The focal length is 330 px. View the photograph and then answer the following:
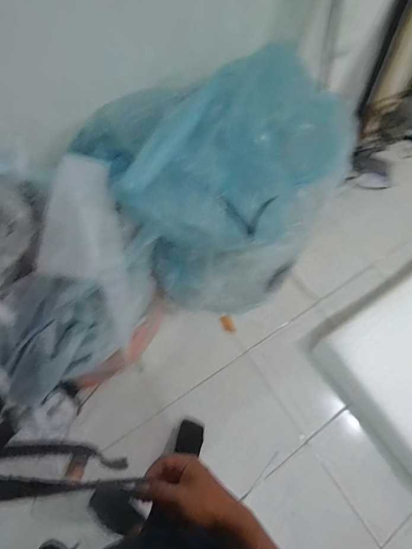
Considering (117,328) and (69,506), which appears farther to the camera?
(69,506)

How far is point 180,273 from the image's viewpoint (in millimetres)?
1150

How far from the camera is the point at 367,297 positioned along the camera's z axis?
1517 mm

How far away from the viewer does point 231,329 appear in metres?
1.390

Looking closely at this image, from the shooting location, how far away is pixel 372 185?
183.1cm

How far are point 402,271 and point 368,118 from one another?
0.783 m

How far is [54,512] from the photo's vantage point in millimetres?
1080

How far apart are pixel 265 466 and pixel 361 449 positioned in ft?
1.366

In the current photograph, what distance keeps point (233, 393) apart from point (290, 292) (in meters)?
0.519

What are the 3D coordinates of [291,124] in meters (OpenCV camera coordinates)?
(0.223, -0.392, 0.869)

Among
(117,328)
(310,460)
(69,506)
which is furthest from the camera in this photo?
(310,460)

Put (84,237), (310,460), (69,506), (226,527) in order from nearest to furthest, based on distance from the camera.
(226,527), (84,237), (69,506), (310,460)

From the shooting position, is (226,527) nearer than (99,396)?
Yes

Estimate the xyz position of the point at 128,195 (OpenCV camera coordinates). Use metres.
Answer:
(-0.179, -0.184, 0.770)

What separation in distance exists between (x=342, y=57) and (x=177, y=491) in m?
1.394

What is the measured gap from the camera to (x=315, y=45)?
1063mm

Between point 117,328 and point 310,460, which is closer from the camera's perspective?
point 117,328

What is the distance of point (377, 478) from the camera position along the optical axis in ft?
4.189

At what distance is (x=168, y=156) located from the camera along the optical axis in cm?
79.0

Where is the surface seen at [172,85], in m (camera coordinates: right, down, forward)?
(-0.085, -0.484, 0.846)

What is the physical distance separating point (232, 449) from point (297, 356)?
1.436 feet

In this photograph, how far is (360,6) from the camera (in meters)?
1.035

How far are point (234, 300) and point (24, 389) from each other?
2.664 feet
